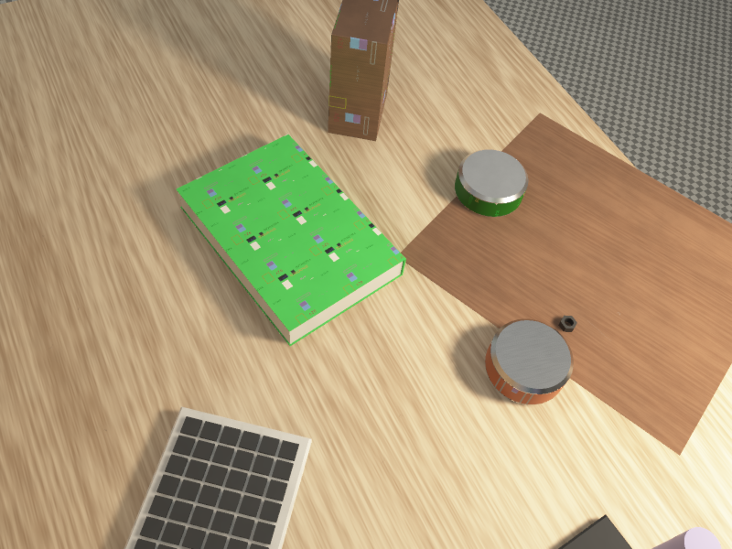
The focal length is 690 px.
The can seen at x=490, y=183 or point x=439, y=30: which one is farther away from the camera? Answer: point x=439, y=30
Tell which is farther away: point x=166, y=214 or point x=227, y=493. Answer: point x=166, y=214
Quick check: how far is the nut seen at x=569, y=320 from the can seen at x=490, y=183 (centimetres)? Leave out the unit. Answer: 19
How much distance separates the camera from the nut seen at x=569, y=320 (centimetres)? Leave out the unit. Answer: 76
